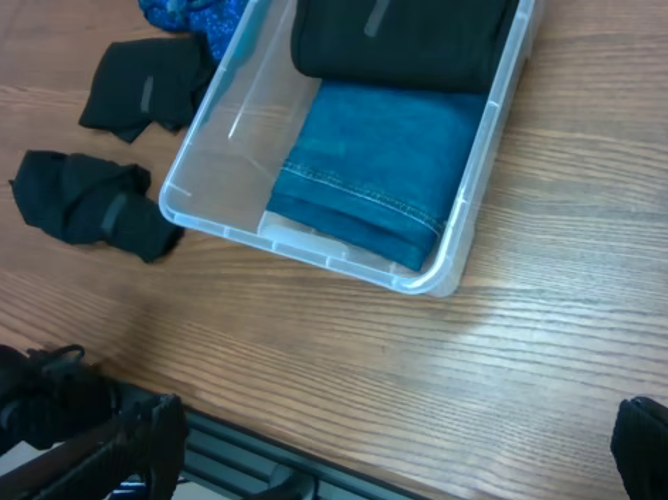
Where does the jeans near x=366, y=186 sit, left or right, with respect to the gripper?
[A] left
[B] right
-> [A] left
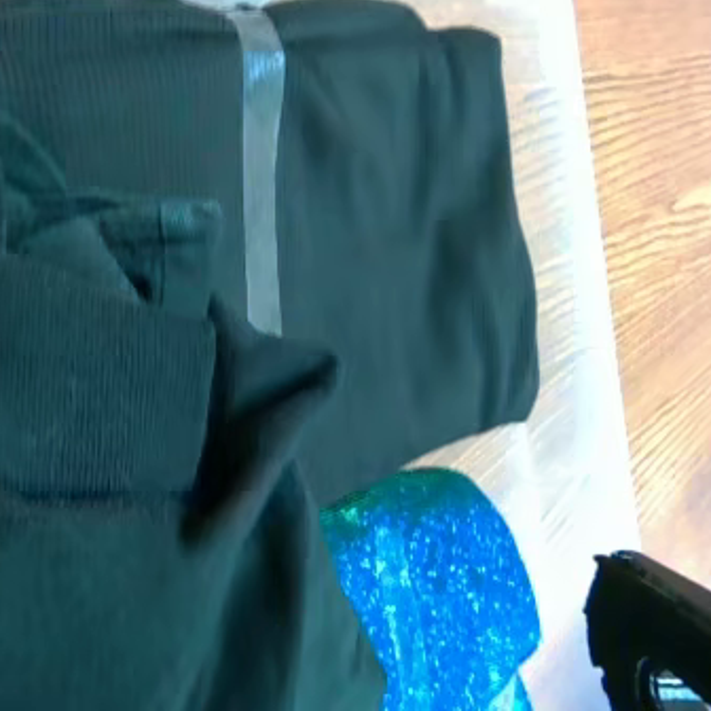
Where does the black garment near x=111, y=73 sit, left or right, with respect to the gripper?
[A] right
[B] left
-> [B] left
